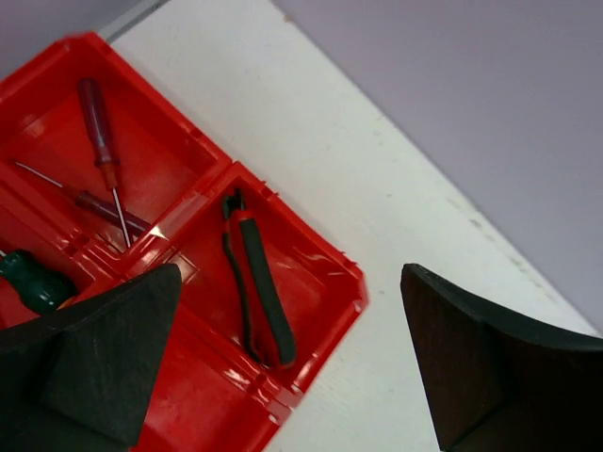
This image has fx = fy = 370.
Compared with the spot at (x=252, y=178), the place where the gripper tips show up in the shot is lower.
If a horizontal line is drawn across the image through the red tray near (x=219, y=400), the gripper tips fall above it.
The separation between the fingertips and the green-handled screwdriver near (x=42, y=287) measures 226 millimeters.
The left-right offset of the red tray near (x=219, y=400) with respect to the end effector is 69 millimeters left.
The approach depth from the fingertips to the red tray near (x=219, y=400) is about 7 millimeters.
